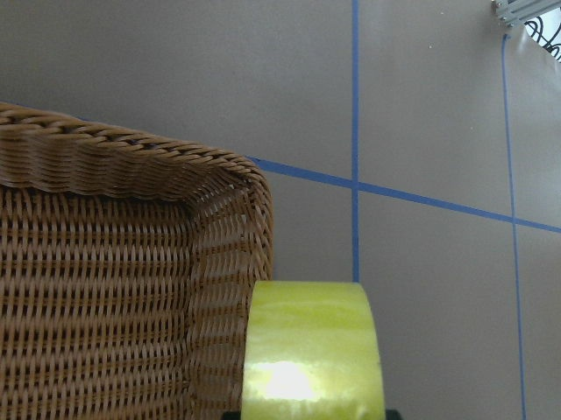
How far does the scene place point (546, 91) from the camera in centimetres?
85.7

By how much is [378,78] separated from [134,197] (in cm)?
35.2

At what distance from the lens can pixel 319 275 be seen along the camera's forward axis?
1.373 ft

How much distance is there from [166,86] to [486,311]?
0.555 meters

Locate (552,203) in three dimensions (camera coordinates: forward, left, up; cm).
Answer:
(81.4, -54.6, 1.7)

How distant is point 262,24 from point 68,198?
0.256 m

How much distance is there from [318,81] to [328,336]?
1.141ft

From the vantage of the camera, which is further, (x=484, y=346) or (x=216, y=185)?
(x=484, y=346)

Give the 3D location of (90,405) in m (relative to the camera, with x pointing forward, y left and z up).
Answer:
(0.262, 0.123, -0.126)

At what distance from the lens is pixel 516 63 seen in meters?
0.777

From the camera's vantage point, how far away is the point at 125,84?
1.040 feet

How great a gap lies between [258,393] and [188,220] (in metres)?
0.199

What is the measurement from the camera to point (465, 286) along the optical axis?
1.919ft

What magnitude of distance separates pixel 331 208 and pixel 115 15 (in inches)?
10.55

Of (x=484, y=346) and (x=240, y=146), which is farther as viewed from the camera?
(x=484, y=346)

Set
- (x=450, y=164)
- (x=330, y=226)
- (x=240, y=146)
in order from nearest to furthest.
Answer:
1. (x=240, y=146)
2. (x=330, y=226)
3. (x=450, y=164)

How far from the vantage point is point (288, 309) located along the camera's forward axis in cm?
16.6

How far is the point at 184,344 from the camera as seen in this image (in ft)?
1.008

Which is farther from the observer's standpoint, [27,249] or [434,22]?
[434,22]

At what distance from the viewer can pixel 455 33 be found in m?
0.643

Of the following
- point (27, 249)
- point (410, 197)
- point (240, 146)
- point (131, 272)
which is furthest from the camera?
point (410, 197)

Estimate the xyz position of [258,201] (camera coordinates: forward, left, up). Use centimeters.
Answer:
(29.8, 1.6, 0.7)

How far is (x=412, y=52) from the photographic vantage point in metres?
0.564
